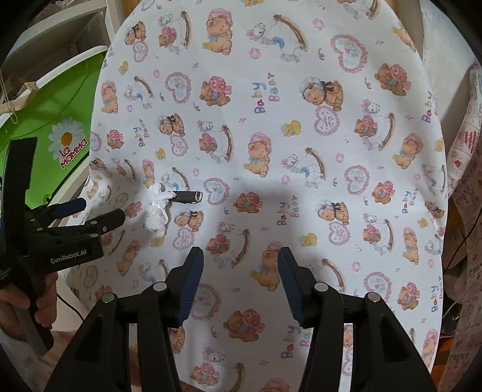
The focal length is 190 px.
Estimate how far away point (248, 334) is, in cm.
12.6
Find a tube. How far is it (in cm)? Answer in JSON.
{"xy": [187, 196], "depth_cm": 21.9}
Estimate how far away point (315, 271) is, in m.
0.15
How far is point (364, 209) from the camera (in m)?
0.18
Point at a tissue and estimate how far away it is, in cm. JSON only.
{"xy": [157, 211], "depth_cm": 21.0}
